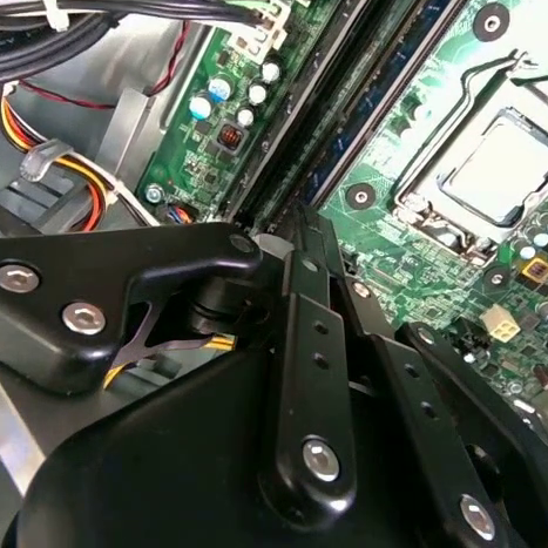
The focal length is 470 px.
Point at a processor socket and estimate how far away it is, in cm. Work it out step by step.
Pixel: (508, 146)
Edges: (444, 245), (541, 93)
Span in the image = sqrt((541 - 444)**2 + (245 - 93)**2) = 180 px
True span ~ 6.7 cm
Distance from the camera = focal length * true span / span in the image = 470 * 6.7 / 180 = 17.5 cm
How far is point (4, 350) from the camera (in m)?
0.07
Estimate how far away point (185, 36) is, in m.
0.17
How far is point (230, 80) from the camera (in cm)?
16.4
